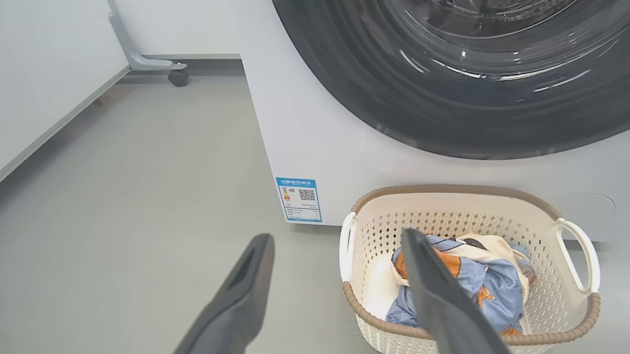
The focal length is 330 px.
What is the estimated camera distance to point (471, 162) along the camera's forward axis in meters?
0.449

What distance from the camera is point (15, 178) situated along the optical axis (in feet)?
2.777

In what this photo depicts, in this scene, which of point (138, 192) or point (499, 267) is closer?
point (499, 267)

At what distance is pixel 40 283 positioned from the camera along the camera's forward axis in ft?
1.955

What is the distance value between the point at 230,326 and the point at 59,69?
1.080m

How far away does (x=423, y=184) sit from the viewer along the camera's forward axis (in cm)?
48.3

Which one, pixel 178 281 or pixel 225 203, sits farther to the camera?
pixel 225 203

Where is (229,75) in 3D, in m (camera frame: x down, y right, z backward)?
(-0.350, -0.296, -1.183)

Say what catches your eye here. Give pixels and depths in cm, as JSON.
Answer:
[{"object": "blue-edged sticker", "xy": [299, 200], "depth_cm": 56.5}, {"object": "clothes", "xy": [492, 286], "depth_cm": 40.4}, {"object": "basket", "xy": [472, 221], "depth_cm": 49.6}, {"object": "door", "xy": [438, 99], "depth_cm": 37.2}]

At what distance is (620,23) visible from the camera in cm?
31.6

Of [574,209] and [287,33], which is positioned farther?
[574,209]

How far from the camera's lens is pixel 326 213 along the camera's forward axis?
0.572 m

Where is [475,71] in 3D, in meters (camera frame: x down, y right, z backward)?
(-0.117, 0.177, -0.363)

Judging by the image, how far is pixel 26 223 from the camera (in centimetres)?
71.8

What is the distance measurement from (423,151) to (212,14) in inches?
33.83

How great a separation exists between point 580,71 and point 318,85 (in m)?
0.286

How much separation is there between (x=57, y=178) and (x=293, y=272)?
0.672m

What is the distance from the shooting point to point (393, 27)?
36.5 cm
